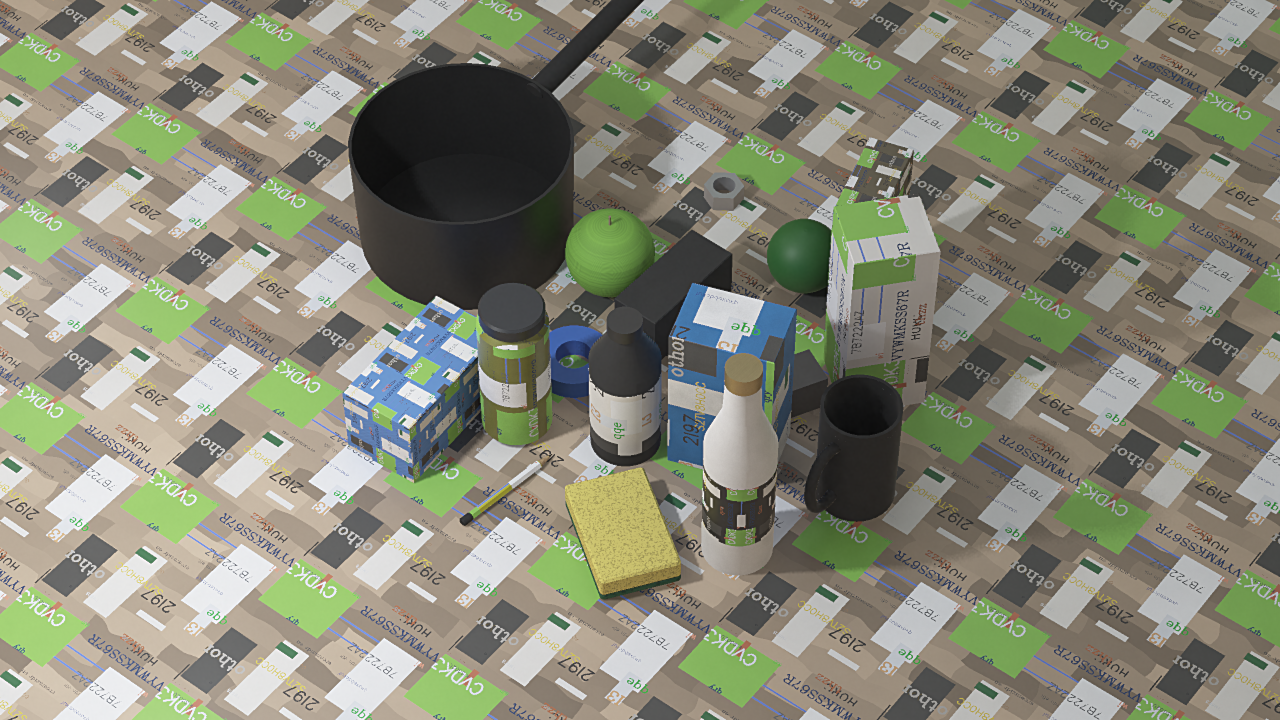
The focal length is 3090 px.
How far from the mug seen at (x=856, y=449) is the spot at pixel (x=780, y=429)? (Unit: meters)
0.1

How far from the box seen at (x=417, y=392) is the jar seen at (x=514, y=364)? (Unit: meters)
0.1

How far from the spot at pixel (x=446, y=249) is the spot at pixel (x=887, y=461)? (Unit: meters)
0.4

How far from the spot at pixel (x=893, y=136) is the spot at pixel (x=742, y=541)? (Unit: meters)
0.5

